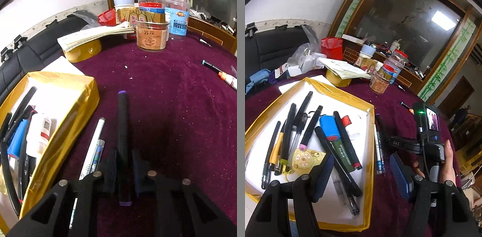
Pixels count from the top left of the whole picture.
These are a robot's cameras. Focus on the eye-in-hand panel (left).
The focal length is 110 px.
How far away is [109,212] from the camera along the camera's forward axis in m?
0.089

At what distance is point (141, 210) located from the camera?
0.287 ft

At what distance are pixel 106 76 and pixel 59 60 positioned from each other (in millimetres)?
184

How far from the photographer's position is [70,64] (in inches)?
9.62

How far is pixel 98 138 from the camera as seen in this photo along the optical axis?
5.28 inches

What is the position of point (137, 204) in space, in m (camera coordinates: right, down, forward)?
(0.019, 0.090, 0.092)

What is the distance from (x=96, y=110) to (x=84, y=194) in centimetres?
11.9

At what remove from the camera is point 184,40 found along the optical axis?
283 mm

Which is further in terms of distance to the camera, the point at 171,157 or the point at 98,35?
the point at 98,35

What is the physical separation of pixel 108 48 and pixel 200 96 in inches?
10.06

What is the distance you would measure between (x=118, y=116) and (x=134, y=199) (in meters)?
0.100

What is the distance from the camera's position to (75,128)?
126 mm

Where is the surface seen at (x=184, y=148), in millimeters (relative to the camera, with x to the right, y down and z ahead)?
(80, 37, 115)

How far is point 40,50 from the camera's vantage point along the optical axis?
71.3cm

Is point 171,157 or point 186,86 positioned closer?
point 171,157

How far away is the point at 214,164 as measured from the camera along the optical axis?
9.6 centimetres

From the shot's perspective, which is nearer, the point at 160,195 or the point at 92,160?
the point at 160,195
